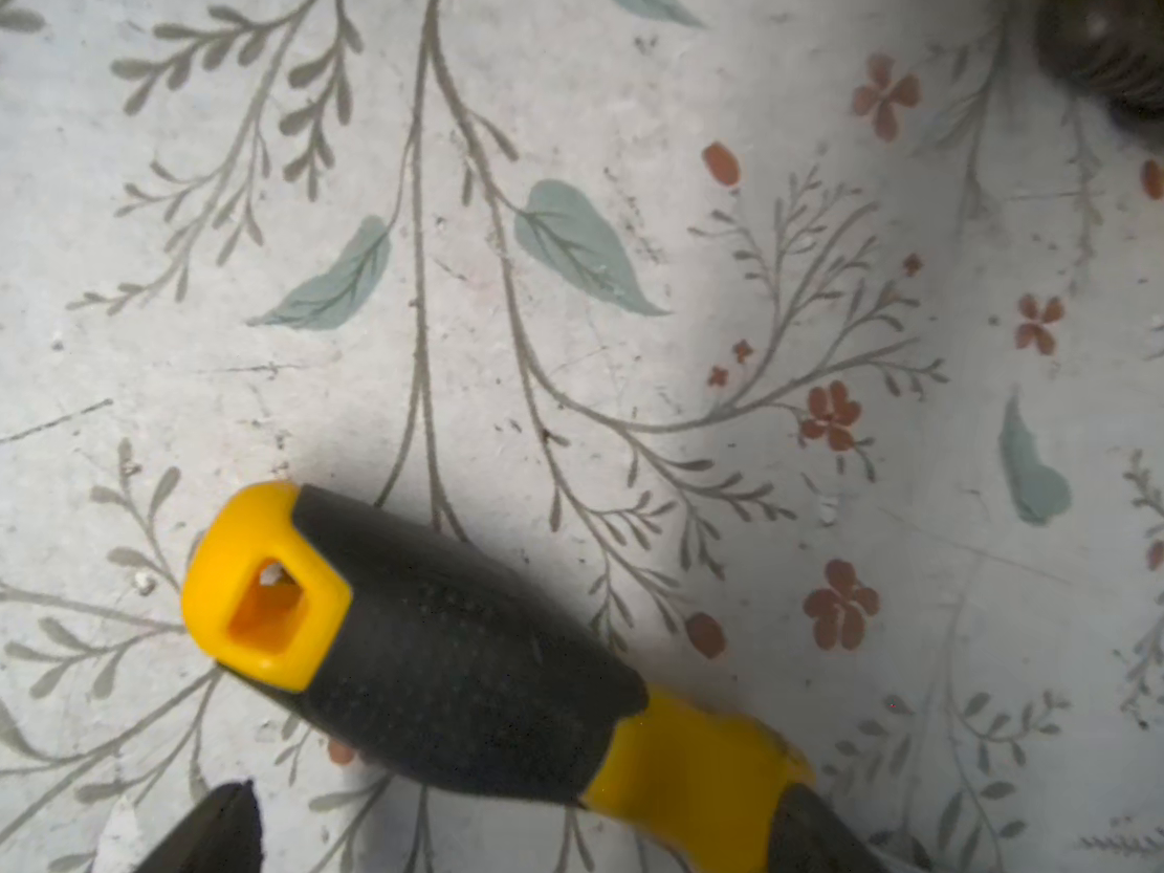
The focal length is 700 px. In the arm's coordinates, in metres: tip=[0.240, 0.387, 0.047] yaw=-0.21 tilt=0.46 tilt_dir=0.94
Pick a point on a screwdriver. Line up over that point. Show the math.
Screwdriver: pixel (451, 671)
Going straight down, the gripper lands at: (497, 794)
Offset right in the picture ~ -0.007 m
Offset up in the picture ~ 0.018 m
Picture right, in the arm's axes = (cos(yaw), sin(yaw)) = (cos(-0.21), sin(-0.21)) = (0.978, -0.208)
Picture up, in the arm's axes = (-sin(yaw), cos(yaw)) = (0.208, 0.978)
Move = offset right * picture right + offset up * picture up = -0.007 * (0.978, -0.208) + 0.018 * (0.208, 0.978) = (-0.003, 0.019) m
Goal = tip + move = (0.240, 0.387) + (-0.003, 0.019) = (0.237, 0.406) m
Distance to move = sqrt((-0.003)**2 + 0.019**2) = 0.019 m
Already lined up (within 0.02 m)? 0.019 < 0.02, so yes
